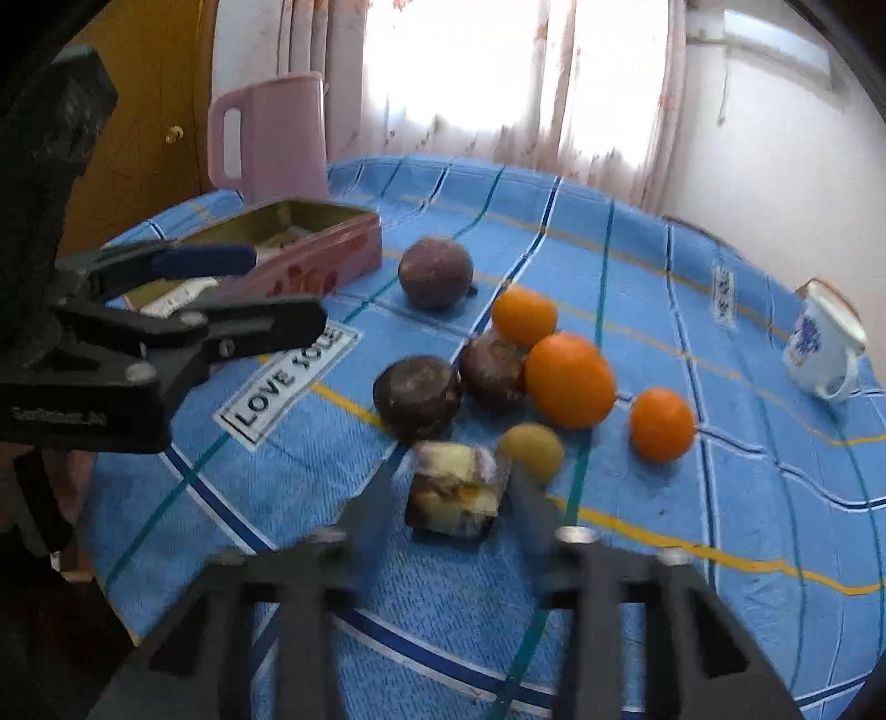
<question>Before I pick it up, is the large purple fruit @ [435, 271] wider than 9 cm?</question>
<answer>No.</answer>
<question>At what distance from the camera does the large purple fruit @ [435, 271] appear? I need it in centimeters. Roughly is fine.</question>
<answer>~20 cm.</answer>
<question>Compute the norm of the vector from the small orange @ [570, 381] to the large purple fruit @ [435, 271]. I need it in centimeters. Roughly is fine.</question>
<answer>~11 cm.</answer>
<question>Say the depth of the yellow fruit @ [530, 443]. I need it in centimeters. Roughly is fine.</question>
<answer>~13 cm.</answer>
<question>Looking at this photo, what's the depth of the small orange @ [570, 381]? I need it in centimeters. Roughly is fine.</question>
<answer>~14 cm.</answer>
